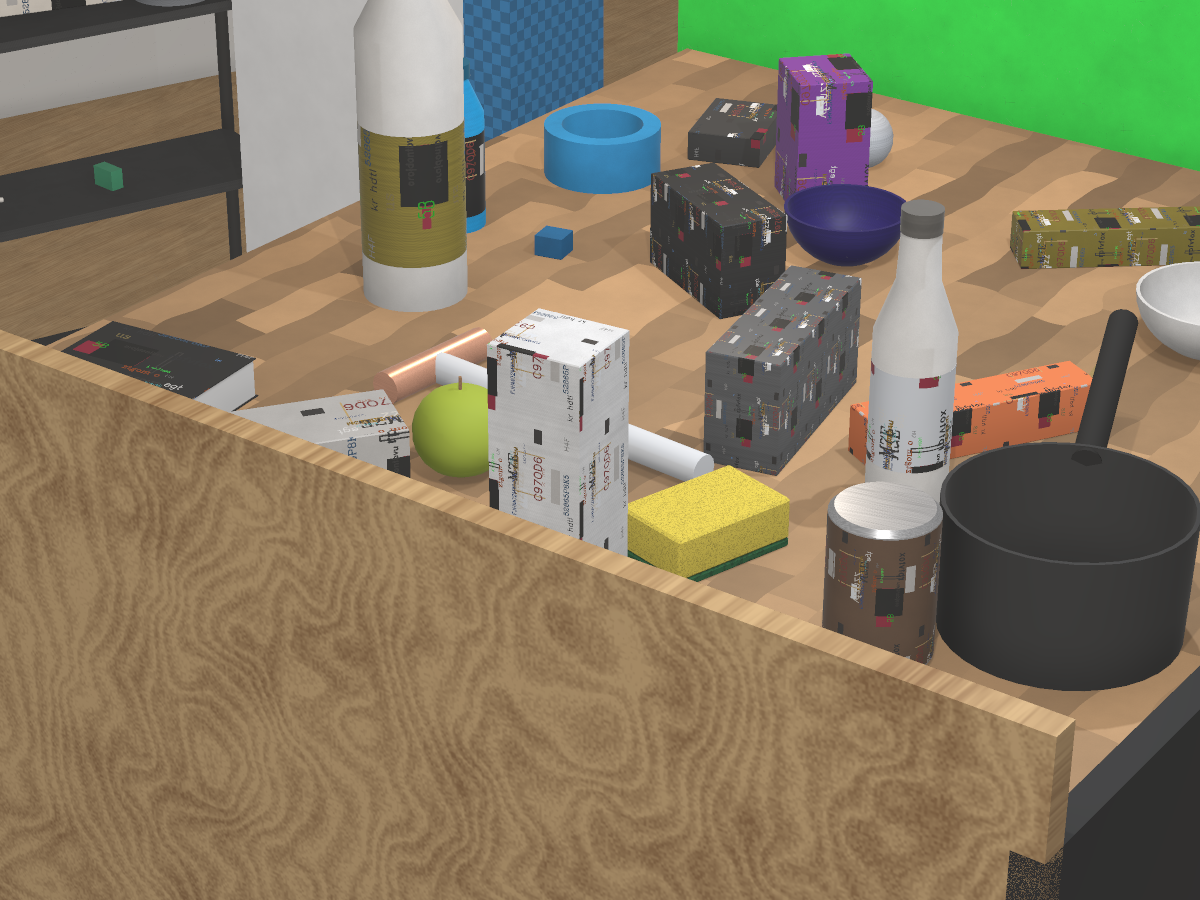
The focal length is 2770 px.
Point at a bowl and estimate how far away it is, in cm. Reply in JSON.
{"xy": [844, 222], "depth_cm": 244.3}
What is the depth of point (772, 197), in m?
2.534
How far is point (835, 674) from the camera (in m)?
1.432
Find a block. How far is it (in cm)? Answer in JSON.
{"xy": [553, 242], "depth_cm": 239.9}
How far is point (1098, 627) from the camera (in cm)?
176.3
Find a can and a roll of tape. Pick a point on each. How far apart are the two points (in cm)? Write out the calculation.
Can: at (883, 567), depth: about 175.6 cm
Roll of tape: at (601, 148), depth: about 252.0 cm
Difference across the image: about 39.2 cm
Depth difference = 252.0 - 175.6 = 76.4 cm
Distance = sqrt(difference across the image^2 + depth difference^2) = sqrt(39.2^2 + 76.4^2) = 85.9 cm
